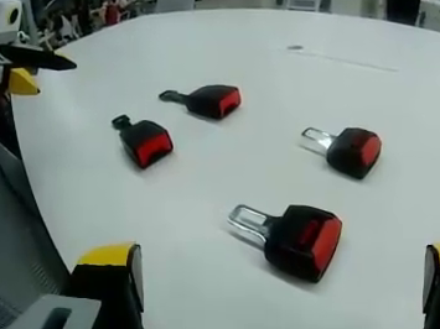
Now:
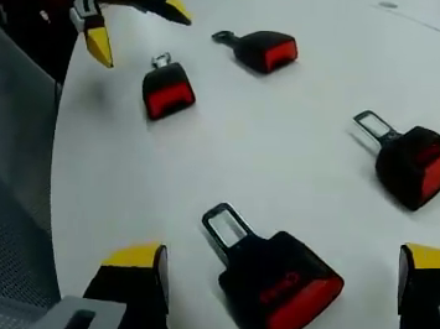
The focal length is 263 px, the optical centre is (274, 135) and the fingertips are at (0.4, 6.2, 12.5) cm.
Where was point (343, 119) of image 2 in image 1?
[293, 137]
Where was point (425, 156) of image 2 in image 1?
[359, 142]
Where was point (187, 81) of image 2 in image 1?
[165, 131]
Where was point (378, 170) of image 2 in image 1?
[329, 161]
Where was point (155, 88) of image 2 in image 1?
[140, 142]
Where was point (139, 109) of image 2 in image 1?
[123, 163]
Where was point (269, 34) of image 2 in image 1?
[216, 87]
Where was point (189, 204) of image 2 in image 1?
[206, 217]
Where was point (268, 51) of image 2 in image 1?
[221, 100]
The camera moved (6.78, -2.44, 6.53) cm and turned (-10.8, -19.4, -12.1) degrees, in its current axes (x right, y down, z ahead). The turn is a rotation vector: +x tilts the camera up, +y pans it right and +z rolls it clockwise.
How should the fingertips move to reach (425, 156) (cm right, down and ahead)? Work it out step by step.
In image 1: (359, 142)
Lens distortion: too large to triangulate
Depth: about 14.6 cm
Right of the camera: about 9.5 cm
Down from the camera: about 1.3 cm
Offset = (right, down, depth) - fingertips = (9.5, 1.3, 14.6) - (0.4, 6.2, 12.5) = (9.1, -4.9, 2.1) cm
If I closed now, would that point be between the fingertips? no
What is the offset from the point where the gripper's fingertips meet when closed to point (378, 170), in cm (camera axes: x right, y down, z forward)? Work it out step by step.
In image 1: (329, 161)
Lens distortion: too large to triangulate
Depth: about 16.9 cm
Right of the camera: about 7.1 cm
Down from the camera: about 2.3 cm
Offset = (right, down, depth) - fingertips = (7.1, 2.3, 16.9) - (0.4, 6.2, 12.5) = (6.7, -3.9, 4.4) cm
If I closed now, would that point be between the fingertips? no
